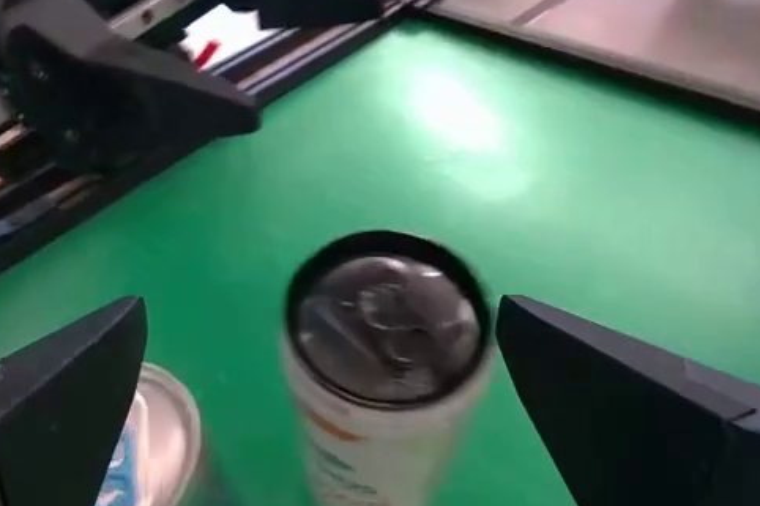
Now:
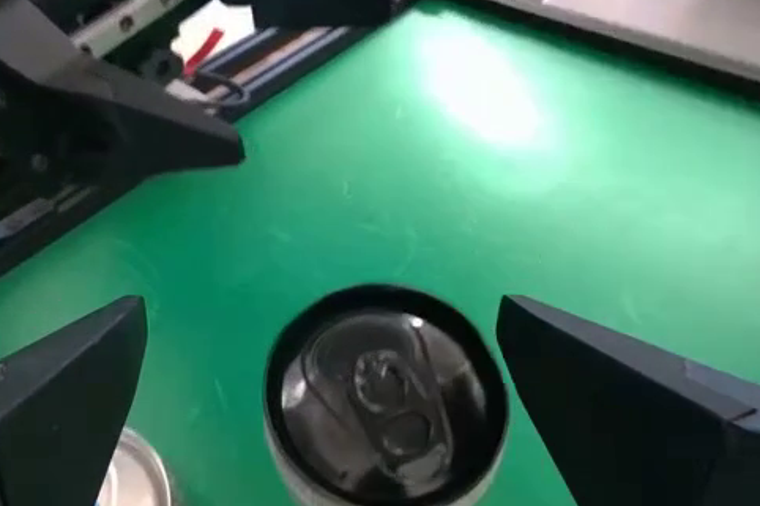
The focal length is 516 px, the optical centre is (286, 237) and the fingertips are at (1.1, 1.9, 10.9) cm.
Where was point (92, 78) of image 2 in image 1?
[125, 55]
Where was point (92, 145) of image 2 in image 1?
[120, 120]
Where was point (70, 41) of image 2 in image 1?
[105, 24]
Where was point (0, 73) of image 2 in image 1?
[45, 48]
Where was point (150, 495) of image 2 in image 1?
[179, 428]
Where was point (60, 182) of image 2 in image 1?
[84, 160]
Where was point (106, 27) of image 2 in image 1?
[131, 18]
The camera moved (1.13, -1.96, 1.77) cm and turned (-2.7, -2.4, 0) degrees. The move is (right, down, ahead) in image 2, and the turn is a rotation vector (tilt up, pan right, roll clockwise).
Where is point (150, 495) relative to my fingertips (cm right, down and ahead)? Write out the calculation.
Same point in image 1: (179, 428)
Lens distortion: small
Corrected for the turn = (179, 428) rotated by (2.7, 2.4, 0) degrees = (203, 399)
Shift in y = 399 − 495 = -96 px
Pixels from centre = 399 − 237 = 162 px
Depth = (focal length × move down − pixels from centre × move ahead) / shift = (516 × (-1.96) − 162 × 1.77) / (-96) = (-1011.36 − 286.74) / (-96) = -1298.1 / (-96) = 13.5 cm
Right of the camera = (x − centre x) × depth / focal length = (150 − 286) × 13.5 / 516 = -3.6 cm
Down from the camera = (y − centre y) × depth / focal length = (495 − 237) × 13.5 / 516 = 6.8 cm
From the fingertips = (right, down, depth) − fingertips = (-3.6, 6.8, 13.5) − (1.1, 1.9, 10.9) = (-4.7, 4.9, 2.6) cm
Between the fingers? no
